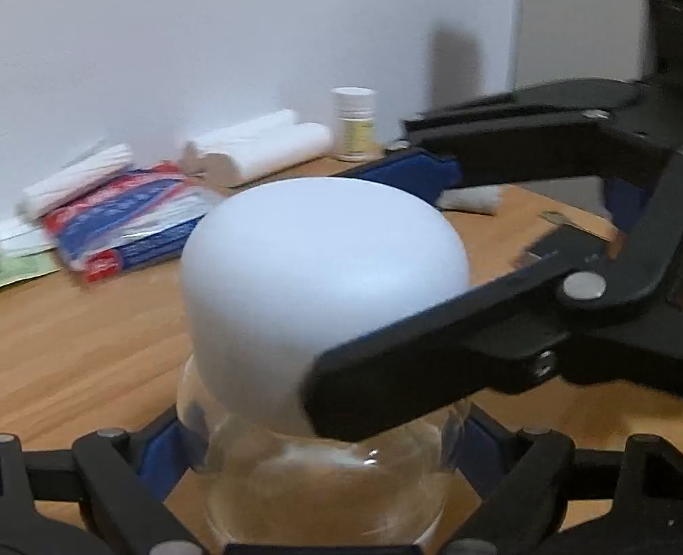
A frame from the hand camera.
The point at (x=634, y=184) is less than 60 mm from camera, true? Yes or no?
No

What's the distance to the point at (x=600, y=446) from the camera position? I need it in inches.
I'd say 7.4 in.

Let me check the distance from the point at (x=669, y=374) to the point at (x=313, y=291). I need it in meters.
They're about 0.061 m apart.

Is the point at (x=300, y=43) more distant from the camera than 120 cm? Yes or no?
No

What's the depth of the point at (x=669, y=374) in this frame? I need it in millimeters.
Roughly 66 mm from the viewpoint.

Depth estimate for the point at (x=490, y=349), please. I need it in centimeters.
Somewhere near 7.8 cm.

